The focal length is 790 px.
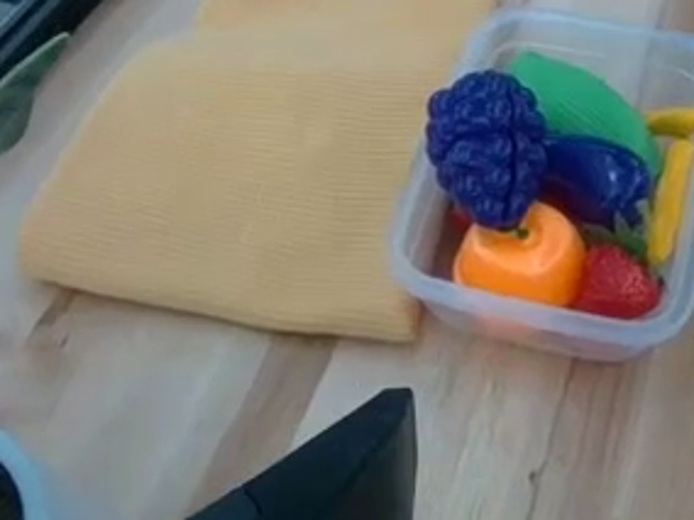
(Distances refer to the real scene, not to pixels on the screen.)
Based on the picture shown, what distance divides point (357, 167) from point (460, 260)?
0.08 metres

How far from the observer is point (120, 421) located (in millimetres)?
343

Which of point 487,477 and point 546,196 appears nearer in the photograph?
point 487,477

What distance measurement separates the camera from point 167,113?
1.314ft

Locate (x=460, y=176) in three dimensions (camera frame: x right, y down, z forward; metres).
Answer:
(0.044, -0.032, 0.302)

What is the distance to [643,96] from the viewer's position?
38.4 cm

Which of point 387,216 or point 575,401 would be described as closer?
point 575,401

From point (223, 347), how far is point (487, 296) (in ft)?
0.40

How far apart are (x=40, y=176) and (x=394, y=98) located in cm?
18.4

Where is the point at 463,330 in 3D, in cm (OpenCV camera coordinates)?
(5.1, 3.1, 34.2)

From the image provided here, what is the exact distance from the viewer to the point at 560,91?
35.5 centimetres

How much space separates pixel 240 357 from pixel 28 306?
10.3 centimetres

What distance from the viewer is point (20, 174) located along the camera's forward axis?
43.4cm

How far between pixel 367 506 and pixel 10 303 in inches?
13.38

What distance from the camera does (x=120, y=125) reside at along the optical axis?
0.40 m

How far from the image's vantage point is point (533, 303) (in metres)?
0.29

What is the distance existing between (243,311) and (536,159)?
14.2 centimetres

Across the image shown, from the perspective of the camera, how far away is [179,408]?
34.2 cm

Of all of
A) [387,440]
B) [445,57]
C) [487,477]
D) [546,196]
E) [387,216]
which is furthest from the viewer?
[445,57]

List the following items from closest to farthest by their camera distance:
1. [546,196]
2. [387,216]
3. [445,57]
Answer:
[546,196] → [387,216] → [445,57]

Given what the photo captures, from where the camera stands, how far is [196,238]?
37.0cm

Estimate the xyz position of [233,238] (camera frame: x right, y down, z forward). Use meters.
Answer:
(-0.048, -0.009, 0.367)

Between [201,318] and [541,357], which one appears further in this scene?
[201,318]
